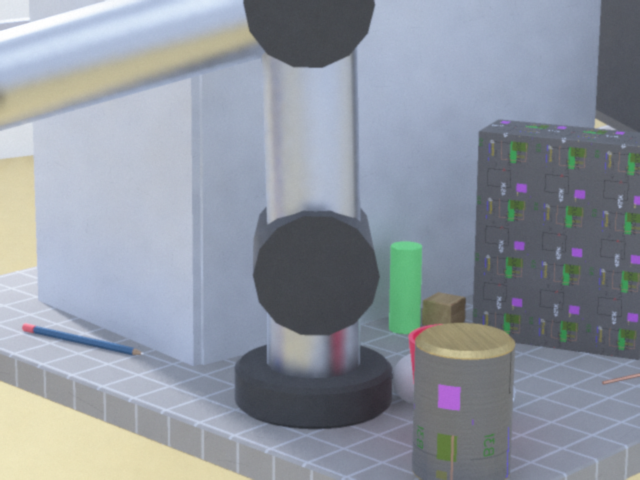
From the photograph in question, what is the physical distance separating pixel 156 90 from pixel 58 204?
209mm

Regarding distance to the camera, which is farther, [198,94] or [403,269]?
[403,269]

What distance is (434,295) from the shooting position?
1774mm

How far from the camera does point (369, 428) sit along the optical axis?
59.34 inches

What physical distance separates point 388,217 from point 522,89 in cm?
20.5

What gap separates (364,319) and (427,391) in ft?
1.321

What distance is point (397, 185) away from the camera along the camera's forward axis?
5.786 ft

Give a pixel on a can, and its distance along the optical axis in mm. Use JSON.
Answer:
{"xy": [463, 403], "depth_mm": 1361}

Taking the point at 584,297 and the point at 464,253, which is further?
the point at 464,253

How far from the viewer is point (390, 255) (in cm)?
173.5

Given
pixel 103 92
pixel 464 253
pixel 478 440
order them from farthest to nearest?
pixel 464 253, pixel 103 92, pixel 478 440

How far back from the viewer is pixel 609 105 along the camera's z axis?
2.214m

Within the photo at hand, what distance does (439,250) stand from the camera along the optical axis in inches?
71.65

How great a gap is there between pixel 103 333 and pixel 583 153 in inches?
18.51

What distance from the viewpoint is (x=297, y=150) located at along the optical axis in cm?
146.9

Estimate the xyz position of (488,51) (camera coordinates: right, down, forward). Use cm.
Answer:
(16.3, -18.2, 180.7)

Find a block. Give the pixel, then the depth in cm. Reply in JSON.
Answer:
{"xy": [443, 309], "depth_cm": 175.1}

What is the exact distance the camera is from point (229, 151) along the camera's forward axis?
1.620m

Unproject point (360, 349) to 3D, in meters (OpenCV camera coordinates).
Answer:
(0.034, 0.093, 1.589)
